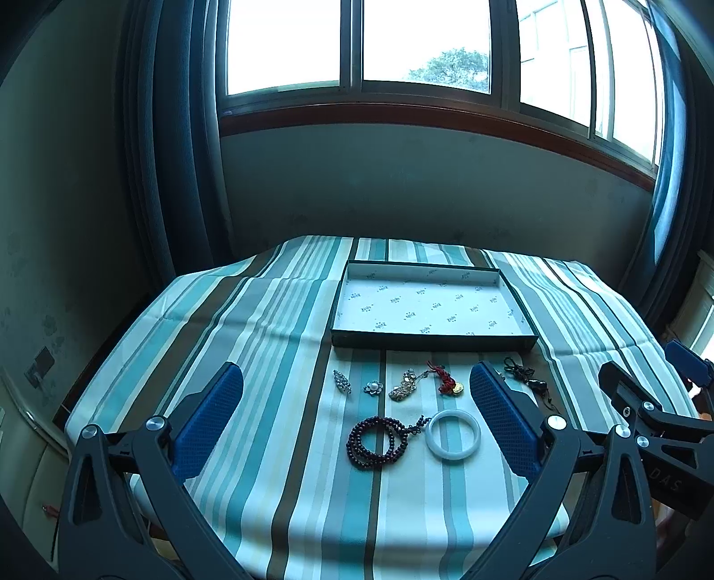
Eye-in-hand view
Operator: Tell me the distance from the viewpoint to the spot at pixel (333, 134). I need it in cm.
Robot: around 81.2 cm
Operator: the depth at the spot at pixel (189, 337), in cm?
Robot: around 40.9 cm
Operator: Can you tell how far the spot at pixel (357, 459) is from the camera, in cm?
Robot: around 26.0 cm
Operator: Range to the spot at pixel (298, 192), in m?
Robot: around 0.936 m
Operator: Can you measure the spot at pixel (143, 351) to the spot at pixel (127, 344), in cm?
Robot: around 5.4 cm
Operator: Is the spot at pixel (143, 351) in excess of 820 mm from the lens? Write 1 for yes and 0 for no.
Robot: 0
